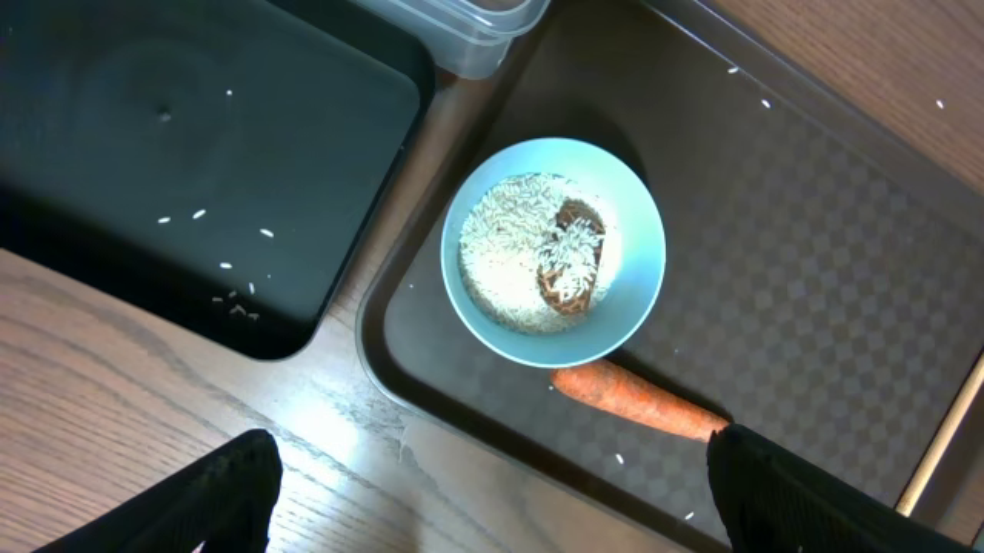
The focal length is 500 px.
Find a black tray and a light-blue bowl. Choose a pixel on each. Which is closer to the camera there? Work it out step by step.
Black tray: at (811, 329), depth ~ 33.3 cm
Light-blue bowl: at (561, 155), depth ~ 28.0 cm
Comparison: 28.0 < 33.3
Closer to the camera: light-blue bowl
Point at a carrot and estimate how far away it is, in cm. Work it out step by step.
Location: (595, 383)
Edge pixels: (630, 420), (647, 381)
Apparent span = sqrt((647 - 630)**2 + (420 - 381)**2) = 43 px
True span ~ 2.5 cm
Distance = focal length * true span / apparent span = 500 * 2.5 / 43 = 29.1 cm
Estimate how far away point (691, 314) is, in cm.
32.2
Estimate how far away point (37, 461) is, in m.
0.281
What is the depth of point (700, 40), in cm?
31.5
